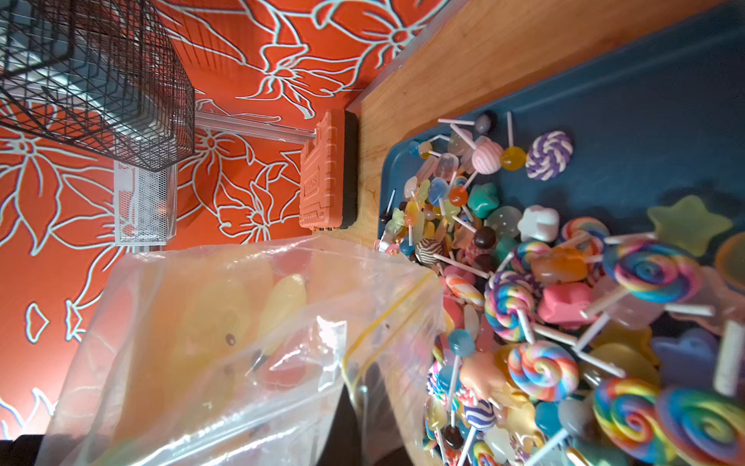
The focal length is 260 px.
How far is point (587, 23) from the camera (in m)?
0.145
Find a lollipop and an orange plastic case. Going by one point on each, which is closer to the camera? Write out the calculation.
Lollipop: pixel (544, 371), depth ~ 12.1 cm
Orange plastic case: pixel (327, 154), depth ~ 44.0 cm
Depths: 12.1 < 44.0
Answer: lollipop
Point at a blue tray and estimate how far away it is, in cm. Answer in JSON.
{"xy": [648, 109], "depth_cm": 11.8}
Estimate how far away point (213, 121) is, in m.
0.703
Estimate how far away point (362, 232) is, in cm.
43.1
